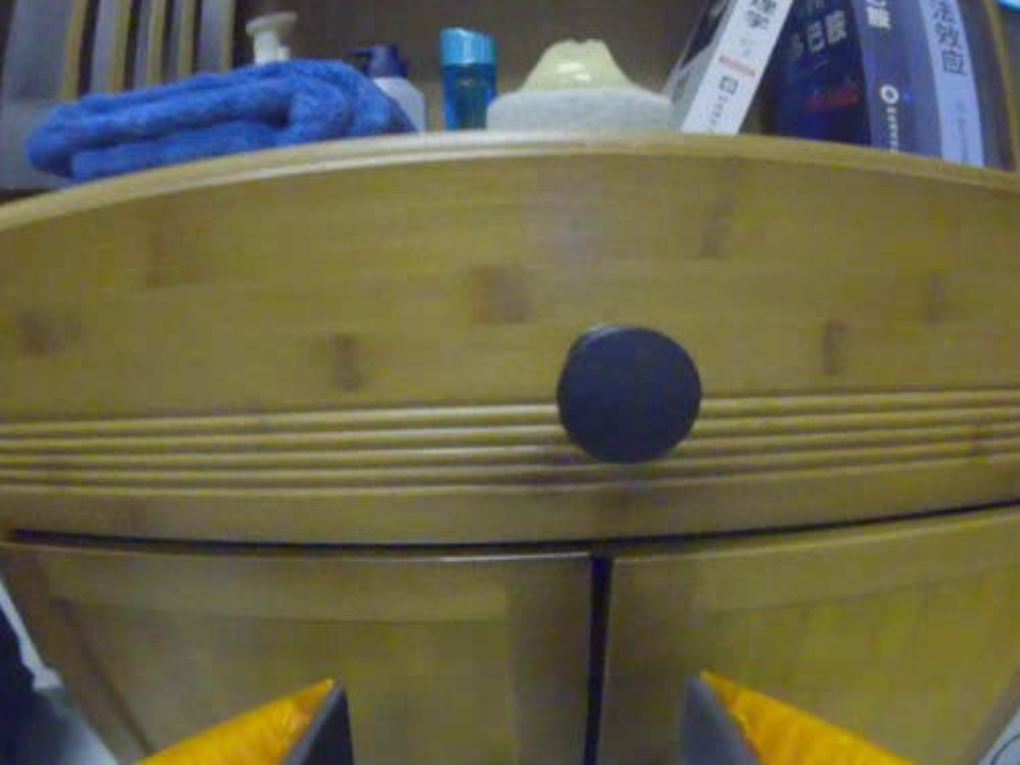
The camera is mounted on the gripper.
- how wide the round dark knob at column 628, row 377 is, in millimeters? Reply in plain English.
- Edge to edge, the round dark knob at column 628, row 377 spans 39 mm.
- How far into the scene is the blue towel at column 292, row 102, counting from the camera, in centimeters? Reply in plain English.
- From where the picture was taken, the blue towel at column 292, row 102 is about 23.5 cm away.
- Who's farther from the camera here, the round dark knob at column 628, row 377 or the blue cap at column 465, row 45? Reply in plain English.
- Out of the round dark knob at column 628, row 377 and the blue cap at column 465, row 45, the one further from the camera is the blue cap.
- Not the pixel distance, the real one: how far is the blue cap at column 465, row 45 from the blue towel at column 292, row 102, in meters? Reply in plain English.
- The actual distance between the blue cap at column 465, row 45 and the blue towel at column 292, row 102 is close to 0.239 m.
